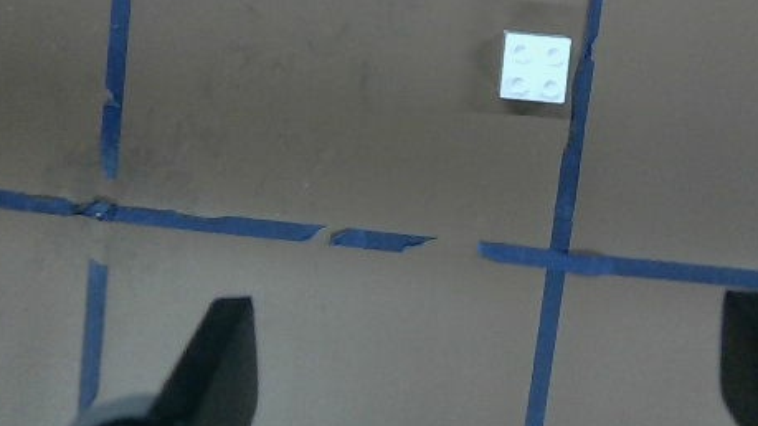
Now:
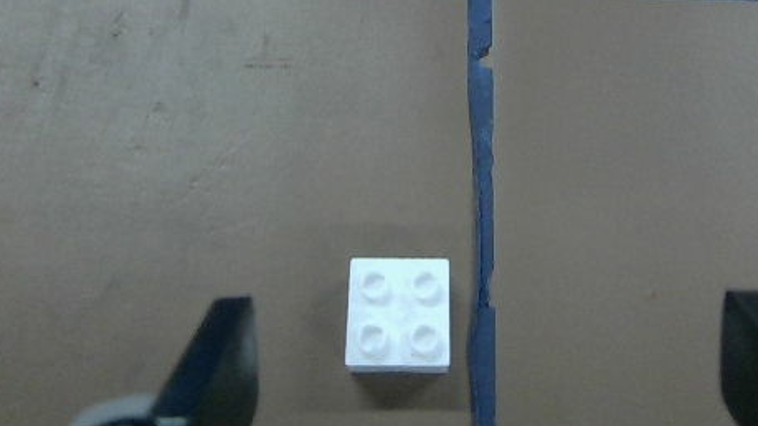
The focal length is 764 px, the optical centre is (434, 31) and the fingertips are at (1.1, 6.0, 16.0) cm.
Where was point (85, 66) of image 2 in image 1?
out of view
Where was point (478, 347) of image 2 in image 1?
[579, 82]
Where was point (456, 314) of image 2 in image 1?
[570, 69]
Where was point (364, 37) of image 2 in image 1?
out of view
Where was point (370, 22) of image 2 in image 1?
out of view
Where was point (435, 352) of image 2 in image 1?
[556, 96]
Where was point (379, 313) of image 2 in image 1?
[522, 70]
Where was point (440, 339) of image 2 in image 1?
[559, 89]
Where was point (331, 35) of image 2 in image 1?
out of view
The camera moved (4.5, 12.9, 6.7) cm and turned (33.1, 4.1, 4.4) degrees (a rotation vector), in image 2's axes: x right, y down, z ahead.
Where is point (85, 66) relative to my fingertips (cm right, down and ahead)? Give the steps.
In image 1: out of view, so can't triangulate
Depth ≈ 29.6 cm
Right of the camera = (x - centre x) * depth / focal length = (85 - 434) * 29.6 / 764 = -13.5 cm
Down from the camera = (y - centre y) * depth / focal length = (66 - 31) * 29.6 / 764 = 1.4 cm
Offset = (right, down, depth) - fingertips = (-13.5, 1.4, 29.6) - (1.1, 6.0, 16.0) = (-14.6, -4.6, 13.6) cm
Between the fingers? no
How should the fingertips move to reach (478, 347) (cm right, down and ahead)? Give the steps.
In image 1: (579, 82)
Lens distortion: small
With the camera's turn undone = (579, 82) rotated by (-33.1, -4.1, -4.4) degrees = (573, 587)
Shift in y = 587 - 347 = 240 px
Pixels from centre = 587 - 31 = 556 px
Depth = (focal length * move down - pixels from centre * move ahead) / shift = (764 * 12.9 - 556 * 6.7) / 240 = (9855.6 - 3725.2) / 240 = 6130.4 / 240 = 25.5 cm
Right of the camera = (x - centre x) * depth / focal length = (478 - 434) * 25.5 / 764 = 1.5 cm
Down from the camera = (y - centre y) * depth / focal length = (347 - 31) * 25.5 / 764 = 10.5 cm
Offset = (right, down, depth) - fingertips = (1.5, 10.5, 25.5) - (1.1, 6.0, 16.0) = (0.4, 4.5, 9.5) cm
Between the fingers? no
